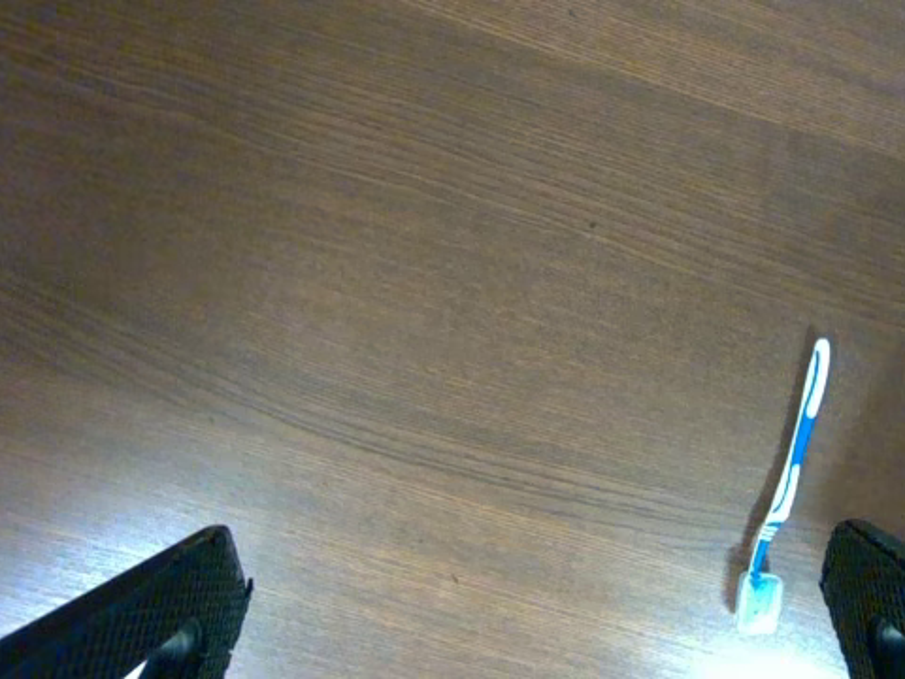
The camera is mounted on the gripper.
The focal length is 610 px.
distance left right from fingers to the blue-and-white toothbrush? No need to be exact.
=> 139 mm to the right
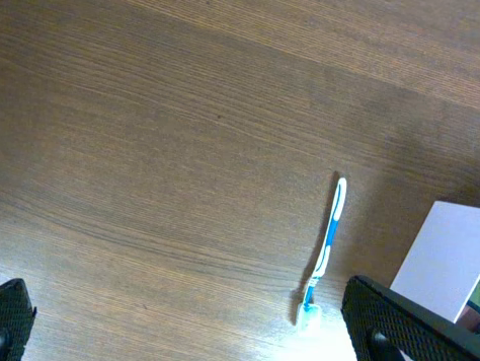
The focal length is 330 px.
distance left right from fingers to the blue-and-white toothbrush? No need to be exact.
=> 140 mm to the right
